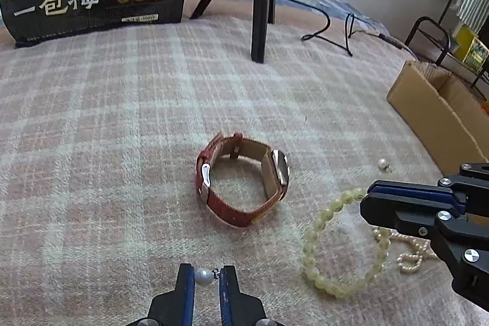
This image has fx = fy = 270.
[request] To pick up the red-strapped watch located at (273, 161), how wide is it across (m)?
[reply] 0.055 m.
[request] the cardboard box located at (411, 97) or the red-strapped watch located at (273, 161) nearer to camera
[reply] The red-strapped watch.
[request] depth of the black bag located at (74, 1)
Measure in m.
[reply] 0.229 m.
